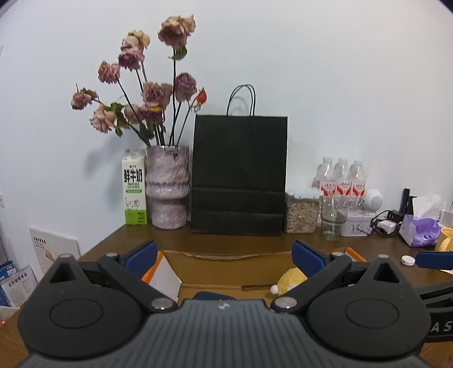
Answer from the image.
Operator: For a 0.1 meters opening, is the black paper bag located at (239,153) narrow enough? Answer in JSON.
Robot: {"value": false}
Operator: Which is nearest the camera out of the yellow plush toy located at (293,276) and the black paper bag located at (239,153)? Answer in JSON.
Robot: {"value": "yellow plush toy"}
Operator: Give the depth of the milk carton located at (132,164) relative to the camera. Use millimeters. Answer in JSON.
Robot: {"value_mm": 599}
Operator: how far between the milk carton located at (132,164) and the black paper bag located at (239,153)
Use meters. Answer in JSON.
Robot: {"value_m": 0.323}
